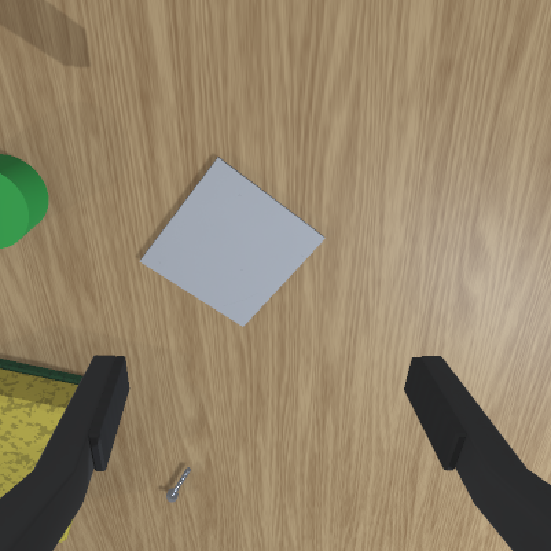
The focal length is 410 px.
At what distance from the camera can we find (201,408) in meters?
0.240

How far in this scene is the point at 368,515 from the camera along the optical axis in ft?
0.984

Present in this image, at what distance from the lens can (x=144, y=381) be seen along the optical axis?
0.227 metres

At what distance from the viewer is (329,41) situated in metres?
0.156

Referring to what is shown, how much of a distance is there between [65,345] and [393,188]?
180mm

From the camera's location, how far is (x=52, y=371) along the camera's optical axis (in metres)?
0.214

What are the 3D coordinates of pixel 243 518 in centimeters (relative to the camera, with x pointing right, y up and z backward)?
(-2.2, -16.2, -29.0)

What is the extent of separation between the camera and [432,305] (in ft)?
0.726

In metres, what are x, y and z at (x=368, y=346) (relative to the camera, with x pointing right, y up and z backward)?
(0.049, -0.037, -0.230)

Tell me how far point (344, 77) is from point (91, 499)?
0.286 m

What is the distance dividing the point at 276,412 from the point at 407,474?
0.332 ft

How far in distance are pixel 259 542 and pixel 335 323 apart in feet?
0.608

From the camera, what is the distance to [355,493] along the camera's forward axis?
28.8 centimetres

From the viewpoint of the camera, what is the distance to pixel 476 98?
0.567ft
